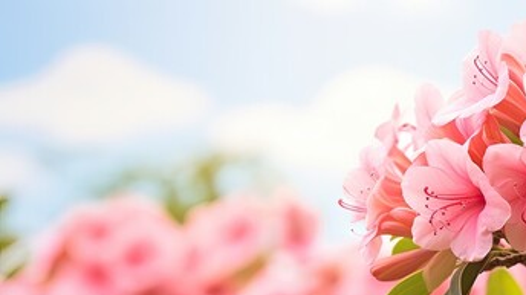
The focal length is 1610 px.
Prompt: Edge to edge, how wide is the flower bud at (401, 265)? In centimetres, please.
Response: 1.2 centimetres

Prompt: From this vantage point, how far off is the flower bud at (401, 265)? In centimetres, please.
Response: 82.5 centimetres

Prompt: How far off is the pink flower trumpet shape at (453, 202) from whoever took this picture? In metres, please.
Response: 0.773 metres

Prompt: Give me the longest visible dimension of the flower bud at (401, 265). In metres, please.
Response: 0.035 metres

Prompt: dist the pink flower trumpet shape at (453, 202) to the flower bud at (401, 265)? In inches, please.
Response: 2.6 inches

